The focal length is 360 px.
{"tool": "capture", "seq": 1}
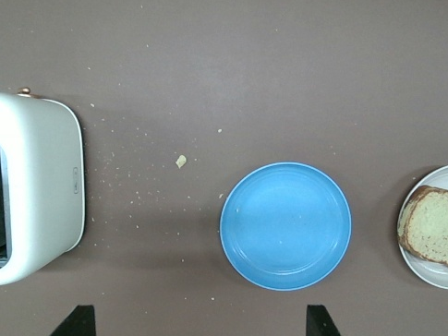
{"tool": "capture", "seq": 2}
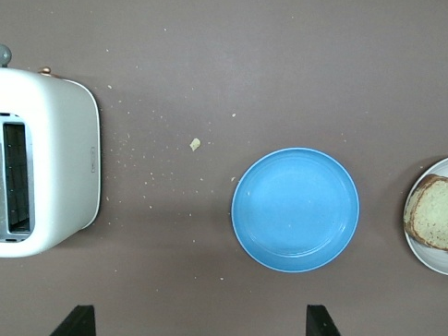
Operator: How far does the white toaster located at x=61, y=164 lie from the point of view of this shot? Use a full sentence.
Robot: The white toaster located at x=61, y=164 sits 16.8 in from the camera.
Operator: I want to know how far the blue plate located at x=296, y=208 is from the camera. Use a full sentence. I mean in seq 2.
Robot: The camera is separated from the blue plate located at x=296, y=208 by 22.4 in.
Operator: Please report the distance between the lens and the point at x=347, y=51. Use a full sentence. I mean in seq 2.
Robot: The point at x=347, y=51 sits 21.6 in from the camera.
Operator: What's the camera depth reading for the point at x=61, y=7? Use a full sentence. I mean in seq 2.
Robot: Measured from the camera, the point at x=61, y=7 is 21.3 in away.
